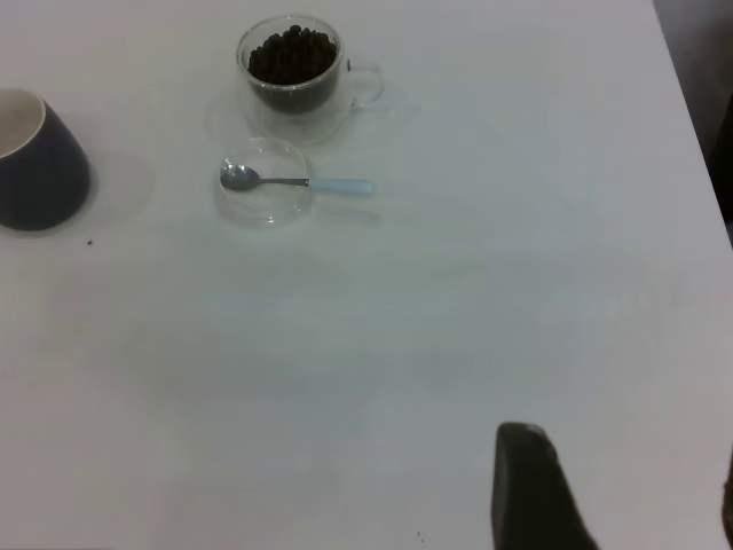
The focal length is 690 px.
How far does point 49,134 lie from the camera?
527 mm

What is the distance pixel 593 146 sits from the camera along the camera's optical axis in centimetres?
58.2

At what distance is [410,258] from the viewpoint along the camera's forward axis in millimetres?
535

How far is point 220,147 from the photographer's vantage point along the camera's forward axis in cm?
59.9

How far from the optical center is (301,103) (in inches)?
22.43

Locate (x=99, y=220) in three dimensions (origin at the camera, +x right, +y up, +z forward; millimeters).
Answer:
(-211, 49, 566)

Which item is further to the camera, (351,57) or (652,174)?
(351,57)

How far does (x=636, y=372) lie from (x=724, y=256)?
0.406 feet

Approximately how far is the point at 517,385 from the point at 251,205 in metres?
0.253

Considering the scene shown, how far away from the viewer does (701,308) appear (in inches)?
19.76

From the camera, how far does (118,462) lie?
1.527 ft

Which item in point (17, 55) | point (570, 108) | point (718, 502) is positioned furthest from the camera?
point (17, 55)

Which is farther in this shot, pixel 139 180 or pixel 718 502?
pixel 139 180

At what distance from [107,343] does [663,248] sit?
419 millimetres

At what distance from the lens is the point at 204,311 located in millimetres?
520

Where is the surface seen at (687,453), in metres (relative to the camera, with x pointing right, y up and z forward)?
(0.210, -0.110, 0.451)

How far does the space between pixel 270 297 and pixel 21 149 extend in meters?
0.209

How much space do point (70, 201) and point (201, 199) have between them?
10.4 cm

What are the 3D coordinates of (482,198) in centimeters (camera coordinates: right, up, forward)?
(9.8, 6.7, 56.0)

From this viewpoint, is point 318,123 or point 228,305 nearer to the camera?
point 228,305

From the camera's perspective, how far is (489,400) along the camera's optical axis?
47.5cm

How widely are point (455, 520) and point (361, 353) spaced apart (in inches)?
5.07

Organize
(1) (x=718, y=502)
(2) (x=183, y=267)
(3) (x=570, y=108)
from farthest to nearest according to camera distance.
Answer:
(3) (x=570, y=108)
(2) (x=183, y=267)
(1) (x=718, y=502)
